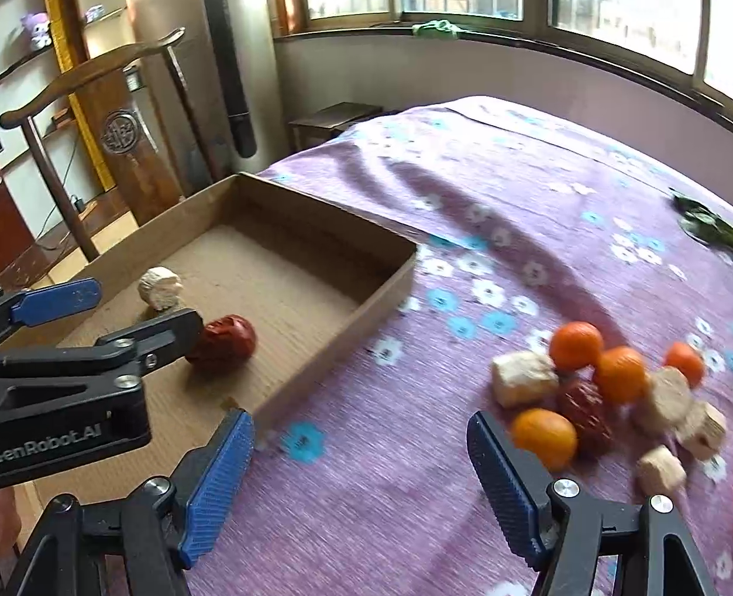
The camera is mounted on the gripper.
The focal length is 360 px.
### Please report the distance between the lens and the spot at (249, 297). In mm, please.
249 mm.

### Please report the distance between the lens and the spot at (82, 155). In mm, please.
1360 mm.

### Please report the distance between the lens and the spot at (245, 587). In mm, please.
120 mm.

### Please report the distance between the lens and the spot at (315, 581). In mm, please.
124 mm.

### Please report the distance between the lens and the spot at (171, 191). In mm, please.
733 mm.

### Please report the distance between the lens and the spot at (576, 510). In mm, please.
60 mm.

